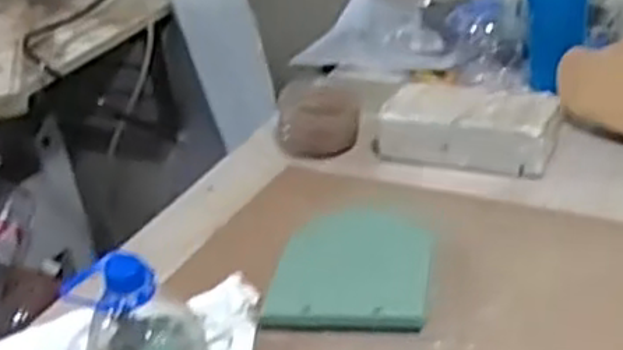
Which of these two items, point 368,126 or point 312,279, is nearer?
point 312,279

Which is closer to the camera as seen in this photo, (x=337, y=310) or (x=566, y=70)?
(x=337, y=310)

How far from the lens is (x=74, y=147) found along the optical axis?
2103 mm

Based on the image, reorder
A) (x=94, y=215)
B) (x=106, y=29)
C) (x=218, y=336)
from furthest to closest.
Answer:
(x=94, y=215) → (x=106, y=29) → (x=218, y=336)

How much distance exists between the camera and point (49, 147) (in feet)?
6.776

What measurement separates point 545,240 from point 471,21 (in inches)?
20.74

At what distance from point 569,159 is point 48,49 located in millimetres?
1034

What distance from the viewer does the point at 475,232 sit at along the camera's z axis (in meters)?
0.952

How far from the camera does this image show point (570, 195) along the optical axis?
1011 mm

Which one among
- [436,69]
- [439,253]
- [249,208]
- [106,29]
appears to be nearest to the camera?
[439,253]

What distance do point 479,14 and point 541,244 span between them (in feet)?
1.766

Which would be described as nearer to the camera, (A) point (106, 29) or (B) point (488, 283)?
(B) point (488, 283)

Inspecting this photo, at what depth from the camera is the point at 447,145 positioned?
1072 mm

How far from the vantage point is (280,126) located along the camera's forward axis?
3.803 ft

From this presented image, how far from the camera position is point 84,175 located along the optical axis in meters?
2.098

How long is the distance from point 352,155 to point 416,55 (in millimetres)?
335

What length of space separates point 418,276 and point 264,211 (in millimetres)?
269

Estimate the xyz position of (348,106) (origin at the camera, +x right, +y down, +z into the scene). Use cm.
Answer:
(4.8, -8.6, 114.3)

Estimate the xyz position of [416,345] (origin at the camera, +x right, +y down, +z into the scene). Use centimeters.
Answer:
(9.6, 15.5, 79.9)

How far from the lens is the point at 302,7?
64.49 inches

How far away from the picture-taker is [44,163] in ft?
6.767

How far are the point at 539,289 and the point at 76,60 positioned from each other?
1.095m

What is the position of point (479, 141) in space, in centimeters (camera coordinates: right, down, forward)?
(19.9, -4.0, 104.9)
